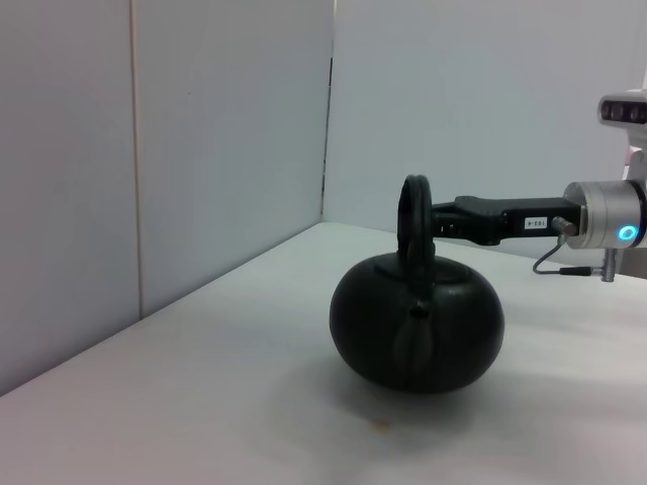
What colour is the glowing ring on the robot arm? The glowing ring is light blue.
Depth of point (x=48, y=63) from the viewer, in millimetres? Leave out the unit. 447
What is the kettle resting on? It is resting on a white tabletop.
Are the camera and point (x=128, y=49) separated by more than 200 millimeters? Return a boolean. true
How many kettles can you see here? Just one.
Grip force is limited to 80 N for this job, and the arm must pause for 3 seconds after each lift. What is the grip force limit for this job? The grip force is limited to 80 N.
